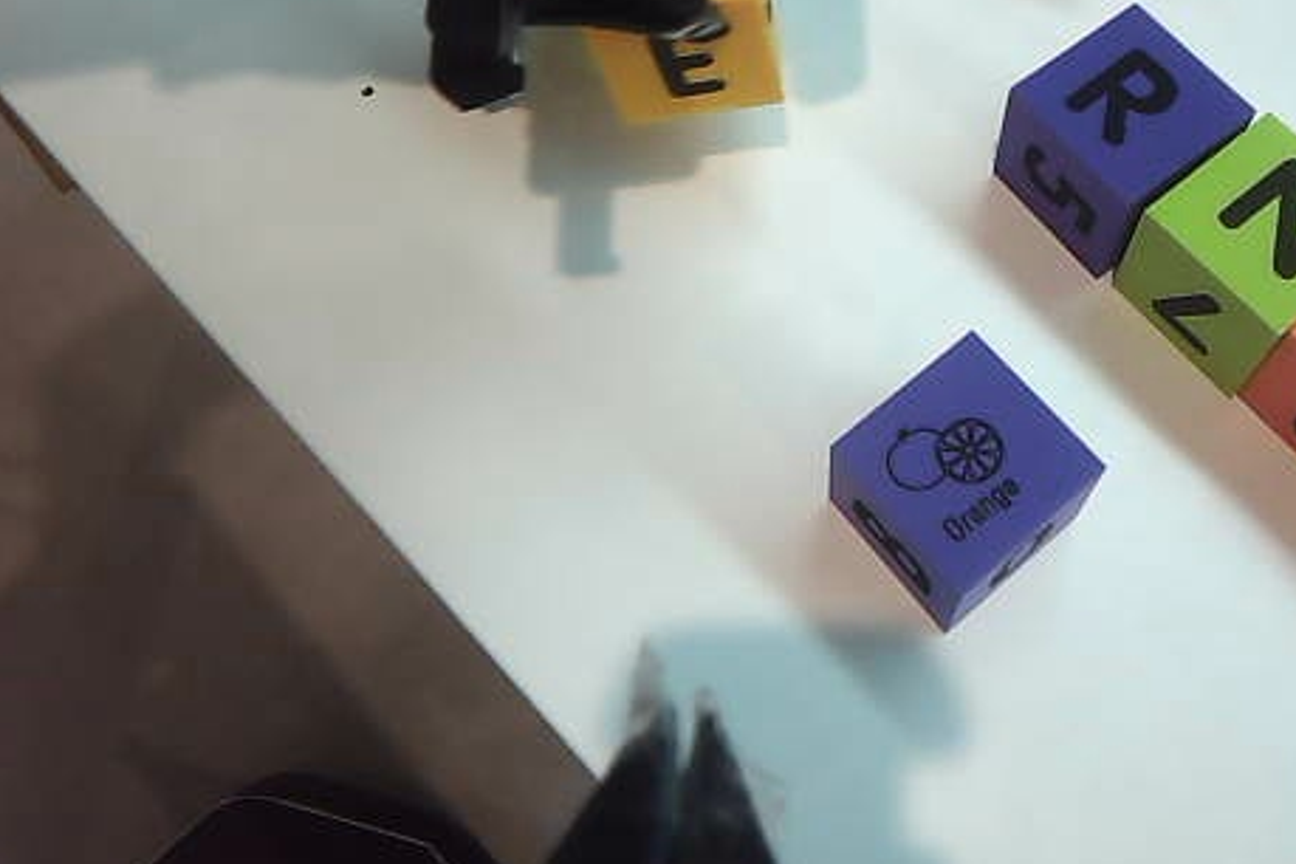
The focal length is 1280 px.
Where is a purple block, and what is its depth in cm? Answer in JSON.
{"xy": [1119, 114], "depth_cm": 37.4}
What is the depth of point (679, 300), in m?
0.408
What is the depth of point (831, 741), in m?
0.350
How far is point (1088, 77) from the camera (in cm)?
38.0
